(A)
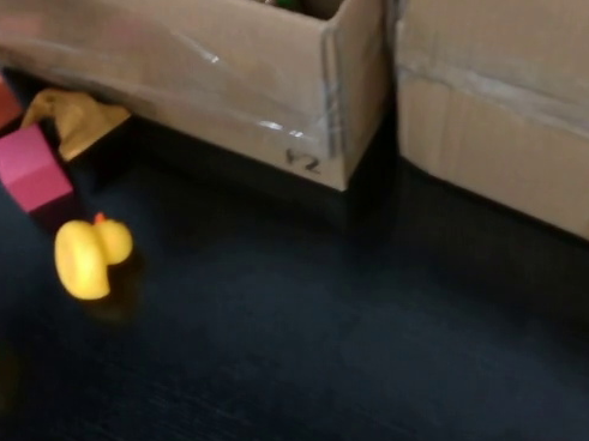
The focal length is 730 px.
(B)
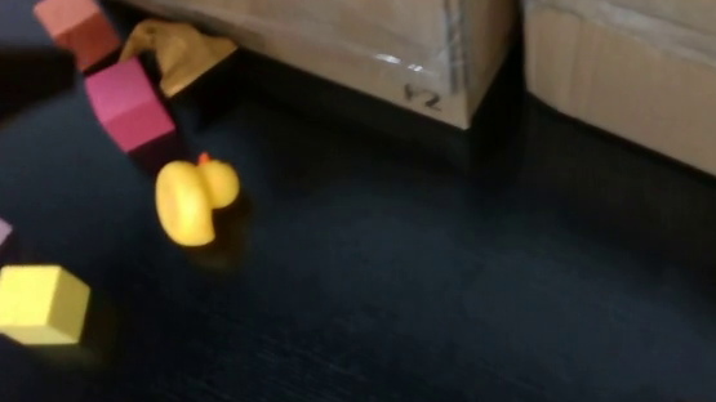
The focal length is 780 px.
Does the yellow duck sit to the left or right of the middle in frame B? left
